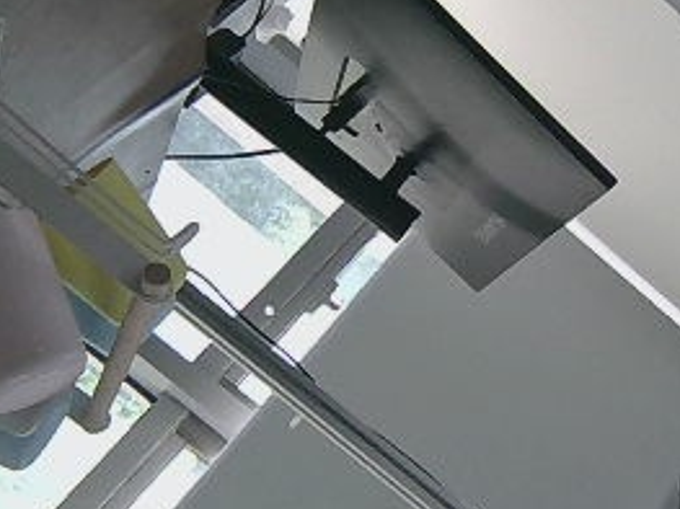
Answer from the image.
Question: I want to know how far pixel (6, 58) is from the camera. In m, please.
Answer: 0.76

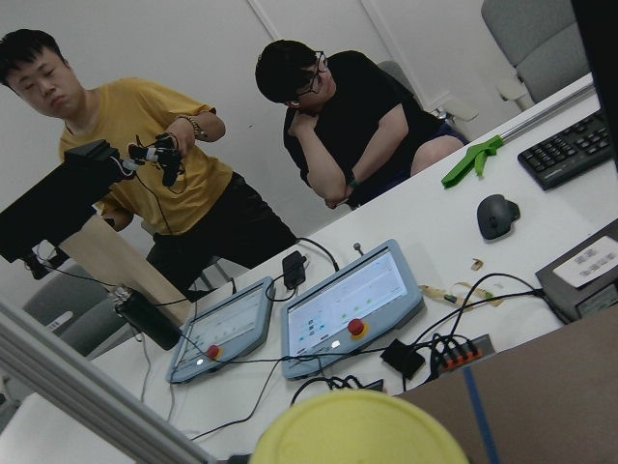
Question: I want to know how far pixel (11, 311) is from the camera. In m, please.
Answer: 0.48

